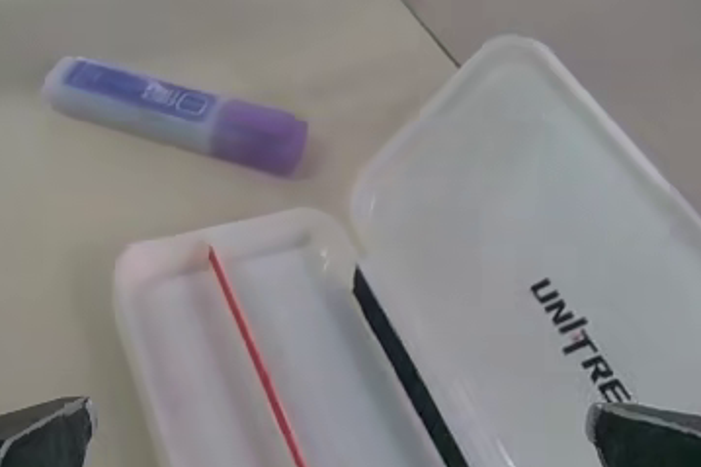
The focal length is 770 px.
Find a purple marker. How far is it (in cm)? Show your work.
Location: (231, 129)
Opposite edges: (48, 77), (303, 149)
Span in pixels = sqrt((303 - 48)^2 + (149 - 77)^2) = 265 px
Physical span: about 11.3 cm
Distance from the camera = focal length * physical span / span in pixels = 770 * 11.3 / 265 = 32.8 cm
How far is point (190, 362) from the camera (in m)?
0.26
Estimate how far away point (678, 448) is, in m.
0.08
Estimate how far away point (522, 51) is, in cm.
24.2
